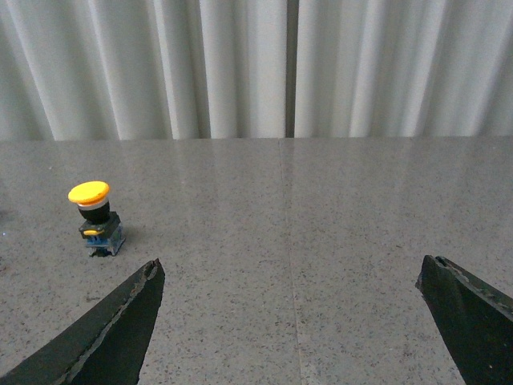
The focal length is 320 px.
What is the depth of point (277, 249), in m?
0.355
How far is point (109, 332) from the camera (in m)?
0.070
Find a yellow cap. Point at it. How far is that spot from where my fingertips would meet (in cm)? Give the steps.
Where the fingertips would meet: pixel (281, 267), depth ≈ 10.0 cm
Yellow cap: pixel (90, 192), depth ≈ 31.5 cm
Ahead = object depth - fingertip depth = 31.5 - 10.0 = 21.5 cm
Right of the fingertips ≈ -17.3 cm
Down from the fingertips ≈ -2.6 cm
Total distance = √(ahead² + right² + down²) = √(21.5² + (-17.3)² + (-2.6)²) = 27.7 cm
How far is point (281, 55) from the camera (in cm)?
60.1
